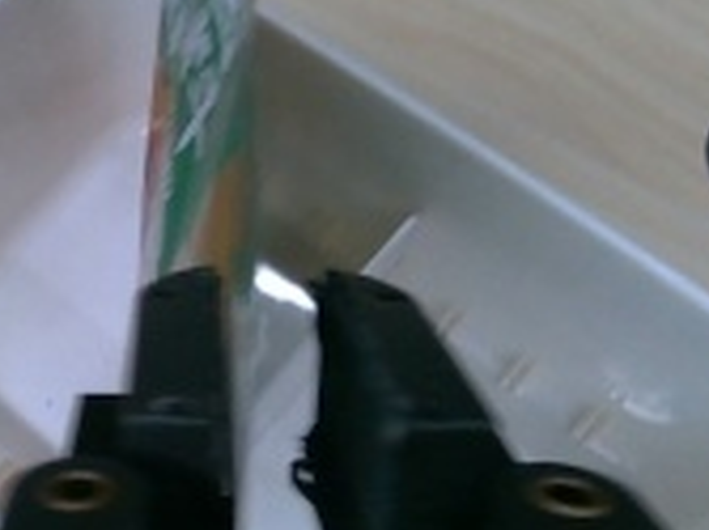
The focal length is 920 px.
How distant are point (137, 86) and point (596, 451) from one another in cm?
19.1

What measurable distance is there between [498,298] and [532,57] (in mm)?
102

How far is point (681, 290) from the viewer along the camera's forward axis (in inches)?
9.69

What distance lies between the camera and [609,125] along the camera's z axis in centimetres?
34.2

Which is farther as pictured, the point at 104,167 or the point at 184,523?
the point at 104,167

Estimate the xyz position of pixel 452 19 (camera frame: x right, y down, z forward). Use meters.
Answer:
(0.034, -0.090, 0.352)

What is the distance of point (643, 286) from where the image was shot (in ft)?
0.83

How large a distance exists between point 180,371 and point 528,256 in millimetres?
202

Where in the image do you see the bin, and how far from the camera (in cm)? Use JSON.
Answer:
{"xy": [638, 383], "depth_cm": 28.6}

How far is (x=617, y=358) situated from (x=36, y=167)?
193 millimetres

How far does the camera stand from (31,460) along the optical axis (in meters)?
0.28

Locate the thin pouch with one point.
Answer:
[205, 65]

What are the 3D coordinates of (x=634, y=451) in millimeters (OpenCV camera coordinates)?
(81, 56, 292)

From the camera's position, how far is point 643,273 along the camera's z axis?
250 millimetres

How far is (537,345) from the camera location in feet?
0.97

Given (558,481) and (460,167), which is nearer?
(558,481)

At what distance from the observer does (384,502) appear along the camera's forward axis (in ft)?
0.26

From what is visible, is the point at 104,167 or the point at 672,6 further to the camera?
the point at 672,6

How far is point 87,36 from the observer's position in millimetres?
294
